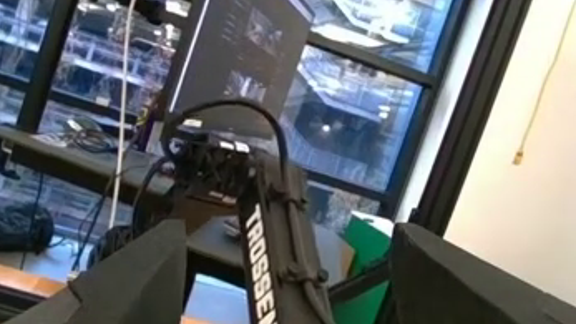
### Which one is more distant from the lens: the spot at pixel (356, 230) or the spot at pixel (425, 198)?
spot at pixel (356, 230)

### How much distance separates the camera from the spot at pixel (93, 19)? (in m)
3.17

### Estimate the camera's range to the spot at pixel (12, 19). (in m)
3.13

### Does the spot at pixel (50, 57) lie farther from the camera than the spot at pixel (327, 122)?
no

